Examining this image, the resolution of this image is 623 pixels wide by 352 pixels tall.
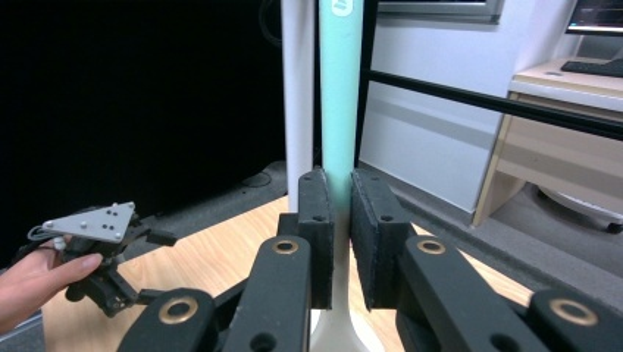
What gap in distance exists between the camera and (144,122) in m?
1.27

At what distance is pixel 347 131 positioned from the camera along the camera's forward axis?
9.1cm

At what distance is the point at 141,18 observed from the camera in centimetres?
110.4

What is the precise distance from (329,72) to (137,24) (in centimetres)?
129.1

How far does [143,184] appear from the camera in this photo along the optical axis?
1.37m

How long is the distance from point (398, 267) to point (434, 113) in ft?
5.17

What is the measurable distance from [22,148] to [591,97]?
188.4 centimetres

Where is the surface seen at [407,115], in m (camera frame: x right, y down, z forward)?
(0.495, -0.309, 1.630)

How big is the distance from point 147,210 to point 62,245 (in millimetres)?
1182

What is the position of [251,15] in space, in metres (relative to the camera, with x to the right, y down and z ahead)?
(-0.253, -0.690, 1.368)

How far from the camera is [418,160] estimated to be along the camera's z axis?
5.485 ft

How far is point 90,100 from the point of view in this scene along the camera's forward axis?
3.650 feet

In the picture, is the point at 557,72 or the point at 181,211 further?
the point at 181,211

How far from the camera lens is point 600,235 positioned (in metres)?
1.48

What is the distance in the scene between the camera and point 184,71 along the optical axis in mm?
1282

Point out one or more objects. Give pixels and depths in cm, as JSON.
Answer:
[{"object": "teal-handled spatula", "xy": [338, 88], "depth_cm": 8.5}, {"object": "white stand", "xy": [299, 88], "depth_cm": 20.3}]

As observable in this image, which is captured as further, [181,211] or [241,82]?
[181,211]
